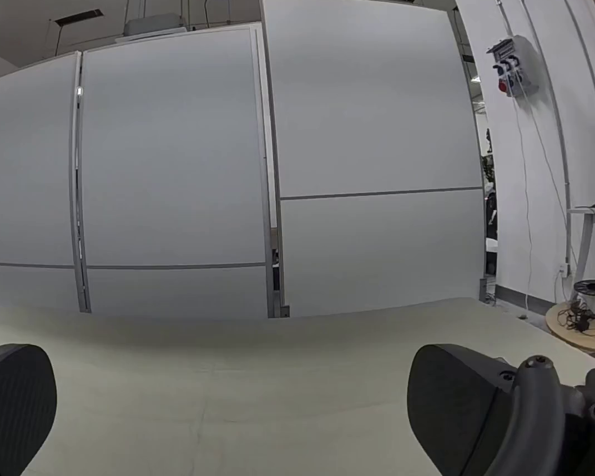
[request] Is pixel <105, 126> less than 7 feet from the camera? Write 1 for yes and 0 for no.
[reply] 1
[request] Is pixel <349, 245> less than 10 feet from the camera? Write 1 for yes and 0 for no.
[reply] 1
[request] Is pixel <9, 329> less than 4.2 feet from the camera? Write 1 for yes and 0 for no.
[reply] 1
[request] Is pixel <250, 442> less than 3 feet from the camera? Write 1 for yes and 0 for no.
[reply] 1
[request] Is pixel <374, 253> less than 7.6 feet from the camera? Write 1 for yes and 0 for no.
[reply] 1
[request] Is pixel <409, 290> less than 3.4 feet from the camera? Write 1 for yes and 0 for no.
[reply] 0
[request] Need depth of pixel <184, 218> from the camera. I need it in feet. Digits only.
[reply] 4.7
